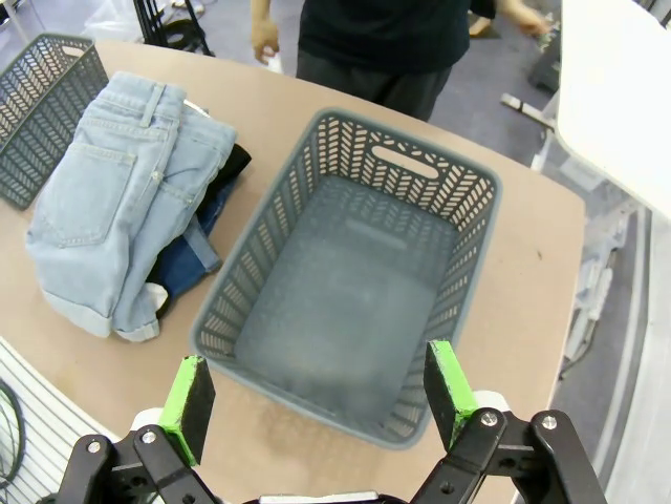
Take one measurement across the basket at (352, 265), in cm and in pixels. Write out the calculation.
Physical size ~ 22.0 cm
Edge pixels: (247, 227), (464, 320)
Apparent size = sqrt((464 - 247)**2 + (320 - 227)**2) = 236 px
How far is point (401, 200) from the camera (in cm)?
50.3
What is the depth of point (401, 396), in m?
0.41
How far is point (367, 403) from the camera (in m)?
0.41
